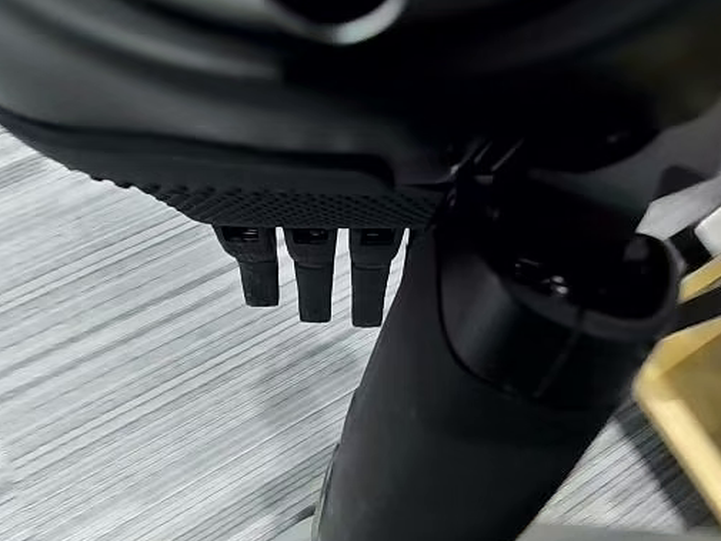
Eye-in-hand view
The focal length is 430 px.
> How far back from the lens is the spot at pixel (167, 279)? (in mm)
Around 558 mm.
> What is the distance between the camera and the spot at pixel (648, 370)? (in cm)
Around 51.3 cm.
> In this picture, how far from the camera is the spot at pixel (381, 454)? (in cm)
Around 8.0 cm.
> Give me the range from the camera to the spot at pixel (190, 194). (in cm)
Around 7.1 cm.
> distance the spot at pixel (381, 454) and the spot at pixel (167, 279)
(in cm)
Around 54.2 cm.
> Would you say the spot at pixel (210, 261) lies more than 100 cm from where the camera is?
No.
